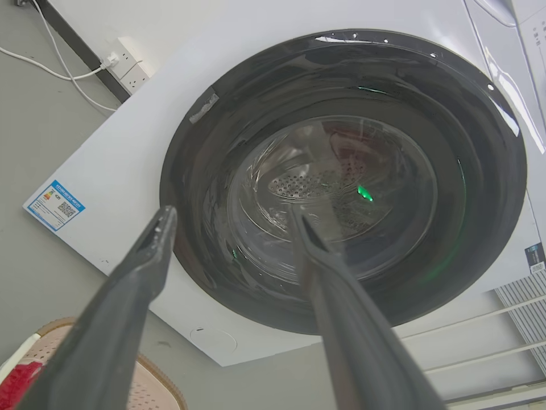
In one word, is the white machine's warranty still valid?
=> Unknown
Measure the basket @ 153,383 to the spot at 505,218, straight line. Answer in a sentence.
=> I'd say 22.7 inches.
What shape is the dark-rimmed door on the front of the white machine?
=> The door is round.
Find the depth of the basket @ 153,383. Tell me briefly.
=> Roughly 17.5 inches.
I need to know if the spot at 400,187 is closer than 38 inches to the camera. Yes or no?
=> Yes.
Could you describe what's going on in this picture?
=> Two dark gripper fingers reach toward the front of a white washing machine, which appears tilted in the view. A power outlet with a white cable is at the upper left, and part of a pinkish basket with something red in it shows at the lower left. A white rack with bars is at the lower right.
